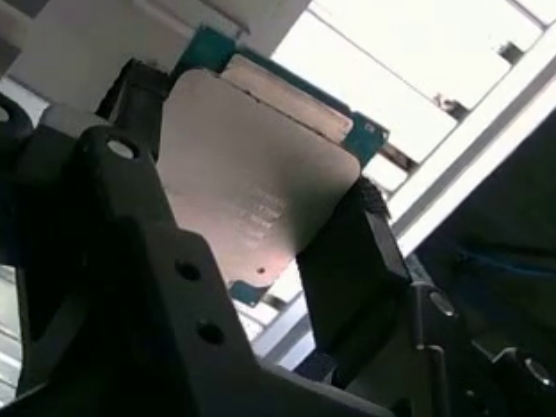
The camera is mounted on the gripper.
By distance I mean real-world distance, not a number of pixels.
What's the distance between point (x=318, y=408) and point (x=396, y=275)? Tell me briefly.
Roughly 49 millimeters in a straight line.
How far does point (x=318, y=408) lie from the point of view of this shot? Tell me briefly.
I'd say 88 millimeters.
What is the range offset of point (x=549, y=193) behind point (x=166, y=170)? Tell me briefly.
Around 1231 millimeters deeper.
Between point (x=166, y=170) and point (x=549, y=193), how far is it? Tell me briefly.
~1339 millimeters
Please identify which of point (x=184, y=369) and point (x=396, y=275) is nearest the camera. Tell me briefly.
Looks like point (x=184, y=369).
What's the z-distance of point (x=433, y=412) from the camera? Tell me briefly.
Point (x=433, y=412) sits about 93 millimeters away.
